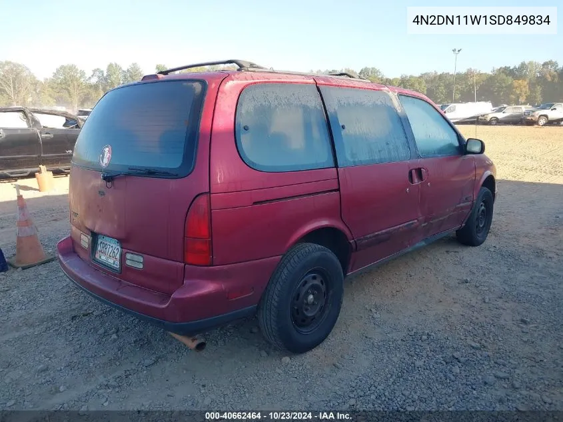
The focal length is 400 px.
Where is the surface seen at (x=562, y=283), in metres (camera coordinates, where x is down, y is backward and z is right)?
(0.69, -3.81, 2.67)

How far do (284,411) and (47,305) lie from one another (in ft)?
7.88

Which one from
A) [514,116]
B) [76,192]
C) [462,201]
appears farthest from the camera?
[514,116]

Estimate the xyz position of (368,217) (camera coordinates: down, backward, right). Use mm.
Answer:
(46, -3090, 667)

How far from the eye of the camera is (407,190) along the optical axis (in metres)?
3.44

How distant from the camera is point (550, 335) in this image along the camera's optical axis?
299cm

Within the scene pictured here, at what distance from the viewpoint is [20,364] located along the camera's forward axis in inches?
106

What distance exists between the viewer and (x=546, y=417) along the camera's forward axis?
222 centimetres

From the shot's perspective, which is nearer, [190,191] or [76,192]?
[190,191]

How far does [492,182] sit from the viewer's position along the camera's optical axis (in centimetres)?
503

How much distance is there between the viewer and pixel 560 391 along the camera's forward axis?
240 centimetres

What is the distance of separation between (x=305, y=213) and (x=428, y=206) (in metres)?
1.69

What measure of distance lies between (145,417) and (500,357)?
231 cm

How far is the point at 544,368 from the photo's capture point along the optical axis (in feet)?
8.57

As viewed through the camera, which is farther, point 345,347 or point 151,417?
point 345,347

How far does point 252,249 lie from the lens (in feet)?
7.74

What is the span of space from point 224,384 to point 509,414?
166cm

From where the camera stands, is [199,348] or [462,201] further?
[462,201]

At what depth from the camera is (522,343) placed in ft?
9.48

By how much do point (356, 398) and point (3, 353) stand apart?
244 cm

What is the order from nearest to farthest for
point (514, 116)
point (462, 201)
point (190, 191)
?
point (190, 191)
point (462, 201)
point (514, 116)

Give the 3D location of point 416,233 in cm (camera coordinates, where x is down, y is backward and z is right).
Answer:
(21, -370, 124)

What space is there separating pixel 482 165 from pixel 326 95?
268cm
